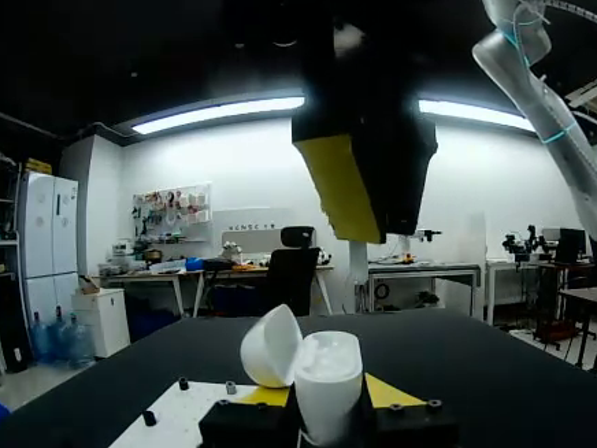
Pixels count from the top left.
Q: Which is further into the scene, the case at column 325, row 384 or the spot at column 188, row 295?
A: spot at column 188, row 295
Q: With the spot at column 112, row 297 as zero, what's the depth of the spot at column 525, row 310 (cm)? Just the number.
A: 36
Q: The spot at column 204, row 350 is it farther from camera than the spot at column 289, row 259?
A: No.
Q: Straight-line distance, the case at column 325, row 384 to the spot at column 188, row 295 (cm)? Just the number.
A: 323
